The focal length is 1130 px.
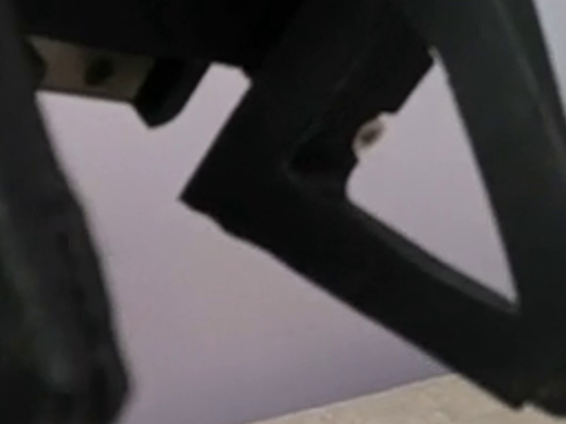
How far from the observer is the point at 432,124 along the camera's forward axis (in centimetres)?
90.5

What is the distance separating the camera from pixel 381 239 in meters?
0.160

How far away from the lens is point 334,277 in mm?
165

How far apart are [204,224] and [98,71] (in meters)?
0.664

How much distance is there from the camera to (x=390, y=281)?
15.8cm

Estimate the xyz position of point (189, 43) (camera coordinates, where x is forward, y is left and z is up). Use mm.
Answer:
(170, 14, 26)

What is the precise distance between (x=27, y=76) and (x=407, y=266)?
8.7 centimetres

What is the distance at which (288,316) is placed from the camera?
0.880 meters

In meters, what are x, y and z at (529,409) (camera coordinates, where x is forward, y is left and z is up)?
(0.831, -0.185, -0.144)

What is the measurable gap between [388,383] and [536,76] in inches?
31.60

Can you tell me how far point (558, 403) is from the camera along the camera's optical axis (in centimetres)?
14.2

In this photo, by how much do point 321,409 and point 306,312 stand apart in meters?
0.078

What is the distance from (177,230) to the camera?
32.64 inches

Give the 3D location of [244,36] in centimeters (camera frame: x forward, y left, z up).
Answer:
(17.6, 0.6, 2.7)

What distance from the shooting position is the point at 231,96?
0.826 meters

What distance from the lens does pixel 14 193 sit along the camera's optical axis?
0.072 m

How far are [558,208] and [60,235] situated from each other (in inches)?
3.29

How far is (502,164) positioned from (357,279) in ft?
0.092
